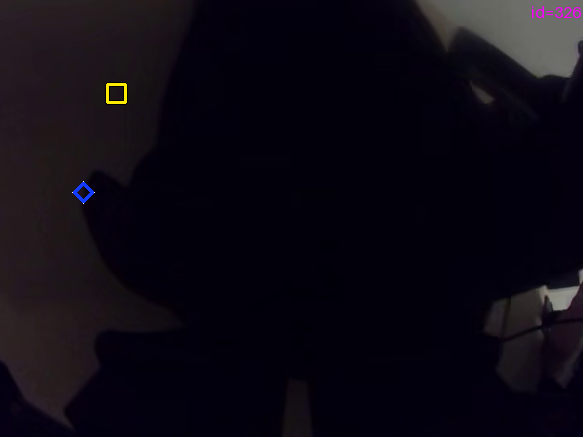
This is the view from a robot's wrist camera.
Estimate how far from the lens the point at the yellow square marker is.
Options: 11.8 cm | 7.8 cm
11.8 cm
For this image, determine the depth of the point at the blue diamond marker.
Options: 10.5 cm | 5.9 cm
10.5 cm
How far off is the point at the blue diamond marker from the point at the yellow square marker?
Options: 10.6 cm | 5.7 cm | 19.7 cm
5.7 cm
